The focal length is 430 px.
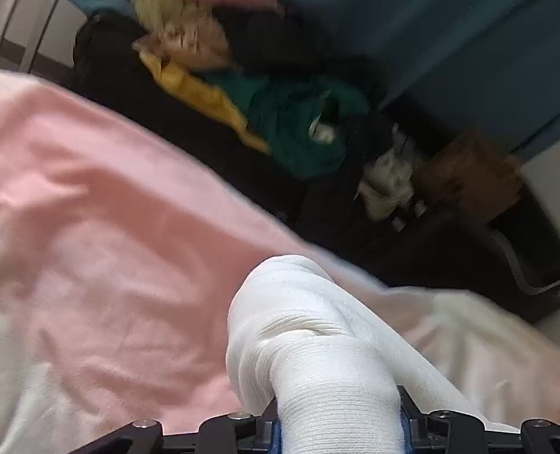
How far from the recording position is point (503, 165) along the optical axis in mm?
1307

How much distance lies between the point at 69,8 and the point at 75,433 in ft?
3.576

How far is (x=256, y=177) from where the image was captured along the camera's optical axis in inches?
36.61

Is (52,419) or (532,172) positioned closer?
(52,419)

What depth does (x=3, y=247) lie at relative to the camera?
10.43 inches

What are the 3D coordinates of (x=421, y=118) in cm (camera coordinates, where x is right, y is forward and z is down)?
(50.4, 149.9, -41.0)

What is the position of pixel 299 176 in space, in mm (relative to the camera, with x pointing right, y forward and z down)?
(40, 946, -111)

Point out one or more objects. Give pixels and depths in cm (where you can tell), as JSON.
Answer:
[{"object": "white knit sock", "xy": [321, 351]}, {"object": "black bag", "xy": [494, 253], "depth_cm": 99.4}]

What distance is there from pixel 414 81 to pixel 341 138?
0.466 meters

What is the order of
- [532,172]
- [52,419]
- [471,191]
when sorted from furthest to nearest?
[532,172] → [471,191] → [52,419]

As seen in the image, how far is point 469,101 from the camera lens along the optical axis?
145.6 centimetres

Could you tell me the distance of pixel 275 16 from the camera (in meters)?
1.053

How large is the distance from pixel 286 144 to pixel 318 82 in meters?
0.216

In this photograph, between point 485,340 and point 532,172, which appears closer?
point 485,340

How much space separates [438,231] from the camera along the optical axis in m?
0.961

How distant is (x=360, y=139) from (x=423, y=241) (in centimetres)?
30.2

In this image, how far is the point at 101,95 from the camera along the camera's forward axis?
2.720 ft

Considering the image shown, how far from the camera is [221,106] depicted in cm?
90.1
